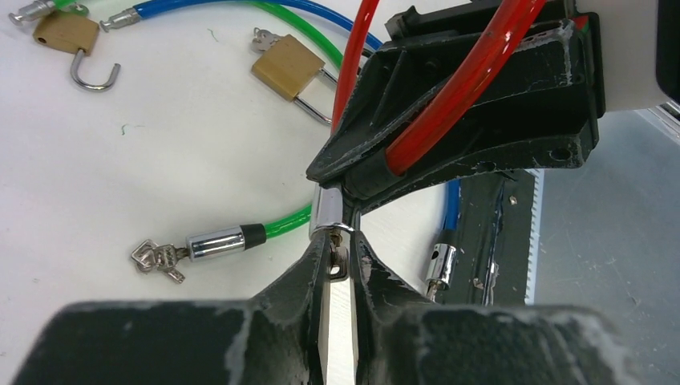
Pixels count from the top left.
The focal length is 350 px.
Along the viewing direction, how far away is the surface at column 424, row 56?
a. 30 centimeters b. 17 centimeters c. 5 centimeters d. 9 centimeters
b
How far is the surface at column 239, row 154 from me, looking through this camera?
a. 20 centimeters b. 13 centimeters c. 31 centimeters
c
Is the distance from the camera to the surface at column 447, row 286 smaller than the distance from the camera to the surface at column 327, row 39?
a. Yes b. No
a
depth from camera for the surface at column 547, row 218
a. 45 centimeters b. 16 centimeters c. 26 centimeters d. 76 centimeters
a
Compute the depth of the surface at column 581, row 303 in camera coordinates.
a. 41 centimeters b. 29 centimeters
a
From the surface at column 447, row 286, how far is the surface at column 424, row 56?
a. 23 centimeters b. 90 centimeters c. 177 centimeters d. 45 centimeters
a
Range to the surface at column 285, row 240?
a. 30 centimeters b. 16 centimeters c. 8 centimeters
a
